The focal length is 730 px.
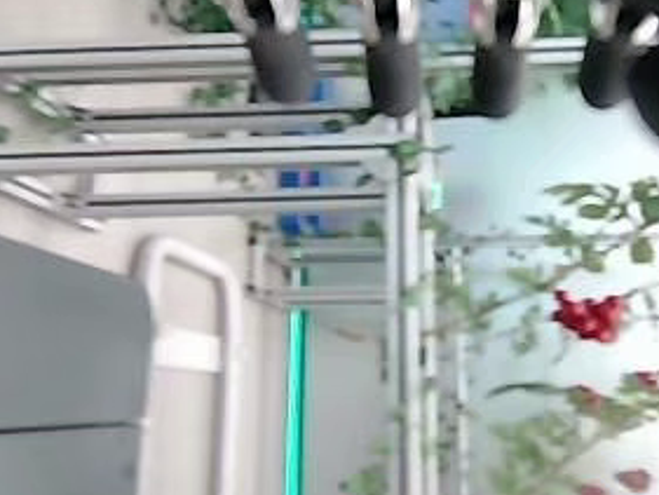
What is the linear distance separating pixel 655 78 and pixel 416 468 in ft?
2.571

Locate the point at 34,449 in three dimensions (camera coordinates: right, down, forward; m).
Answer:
(-0.204, 0.146, 0.571)

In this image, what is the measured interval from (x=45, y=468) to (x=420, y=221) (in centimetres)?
51.4

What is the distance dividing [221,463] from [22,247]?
1.018 meters

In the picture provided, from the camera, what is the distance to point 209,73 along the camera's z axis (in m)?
1.097

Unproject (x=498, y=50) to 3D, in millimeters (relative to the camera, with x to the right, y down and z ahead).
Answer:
(38, -44, 166)

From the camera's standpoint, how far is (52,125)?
121.3 cm

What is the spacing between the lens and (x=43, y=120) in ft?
3.937

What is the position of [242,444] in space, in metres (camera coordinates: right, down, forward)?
(-0.182, 0.430, 1.642)

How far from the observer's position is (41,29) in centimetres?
126.2

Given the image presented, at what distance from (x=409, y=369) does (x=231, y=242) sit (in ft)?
3.051

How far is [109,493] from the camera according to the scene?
2.121ft

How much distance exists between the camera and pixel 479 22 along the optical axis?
0.531 ft

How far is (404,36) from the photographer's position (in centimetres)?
17.1

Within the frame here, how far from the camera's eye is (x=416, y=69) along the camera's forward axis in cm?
18.4

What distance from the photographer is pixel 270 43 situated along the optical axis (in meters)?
0.164
